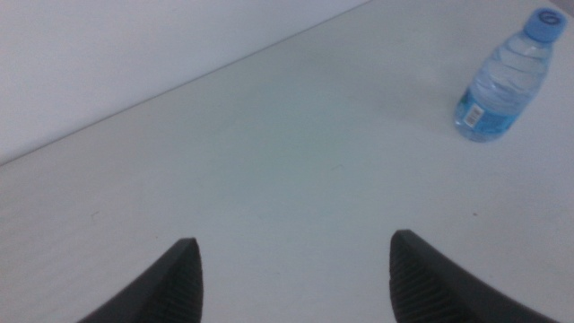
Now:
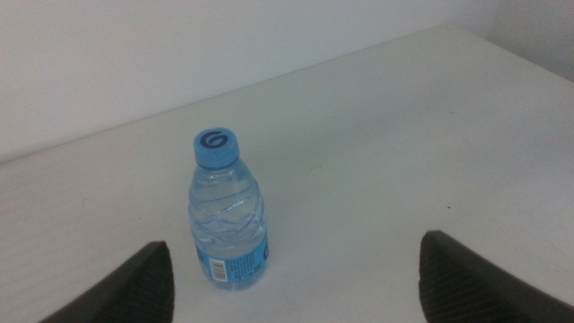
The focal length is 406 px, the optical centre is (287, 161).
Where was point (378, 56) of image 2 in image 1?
[404, 14]
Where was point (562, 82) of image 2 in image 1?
out of view
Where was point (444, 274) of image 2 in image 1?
on the gripper
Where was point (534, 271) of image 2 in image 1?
[566, 297]
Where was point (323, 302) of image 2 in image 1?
out of view
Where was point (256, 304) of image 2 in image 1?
out of view
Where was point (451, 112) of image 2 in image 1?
hidden
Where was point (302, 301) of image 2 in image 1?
out of view
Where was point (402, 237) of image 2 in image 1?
hidden
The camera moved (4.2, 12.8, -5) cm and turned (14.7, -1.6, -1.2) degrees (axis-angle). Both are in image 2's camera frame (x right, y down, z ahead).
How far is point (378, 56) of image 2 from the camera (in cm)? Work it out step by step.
Match in image 1: (404, 14)
Lens distortion: small
Without the rotation = (404, 14) rotated by (-14.7, 1.6, 1.2) degrees = (411, 126)
Shift in y = 126 - 56 = 70 px
Pixels from centre = 126 - 161 = -35 px
Depth = (focal length * move down - pixels from centre * move ahead) / shift = (406 * 12.8 - (-35) * (-5)) / 70 = (5196.8 - 175) / 70 = 5021.8 / 70 = 71.7 cm
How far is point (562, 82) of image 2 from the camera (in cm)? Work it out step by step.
Match in image 1: out of view, so can't triangulate
Estimated depth ≈ 63.7 cm
